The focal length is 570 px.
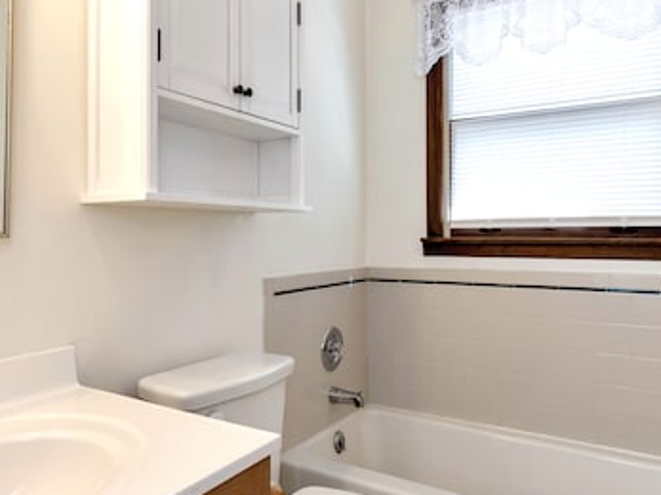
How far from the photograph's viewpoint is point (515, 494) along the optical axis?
2.25 meters

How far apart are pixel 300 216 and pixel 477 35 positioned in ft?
3.45

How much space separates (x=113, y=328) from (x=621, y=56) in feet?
6.53

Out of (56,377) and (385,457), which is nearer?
(56,377)

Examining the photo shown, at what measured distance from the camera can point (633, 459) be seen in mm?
2147

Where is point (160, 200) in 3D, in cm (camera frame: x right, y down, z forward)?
(-37, -10, 120)

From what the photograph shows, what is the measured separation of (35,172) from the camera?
1150mm

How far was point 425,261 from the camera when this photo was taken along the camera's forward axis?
8.21ft

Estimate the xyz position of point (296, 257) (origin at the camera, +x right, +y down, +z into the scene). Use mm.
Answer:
(-136, 37, 2093)

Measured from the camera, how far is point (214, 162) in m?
1.65

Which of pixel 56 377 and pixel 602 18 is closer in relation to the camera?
pixel 56 377

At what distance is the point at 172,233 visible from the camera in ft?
4.97

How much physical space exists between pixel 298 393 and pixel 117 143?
120 centimetres

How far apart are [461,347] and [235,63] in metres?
1.54

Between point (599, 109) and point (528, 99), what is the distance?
9.6 inches

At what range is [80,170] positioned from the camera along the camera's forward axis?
1.25 meters

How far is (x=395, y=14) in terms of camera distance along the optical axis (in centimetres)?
252

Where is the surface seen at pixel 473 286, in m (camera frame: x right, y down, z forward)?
(0.57, 0.16, 2.41)

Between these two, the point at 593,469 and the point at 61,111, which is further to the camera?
the point at 593,469

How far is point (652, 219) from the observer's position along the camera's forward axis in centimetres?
216

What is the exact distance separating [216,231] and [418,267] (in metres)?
1.11
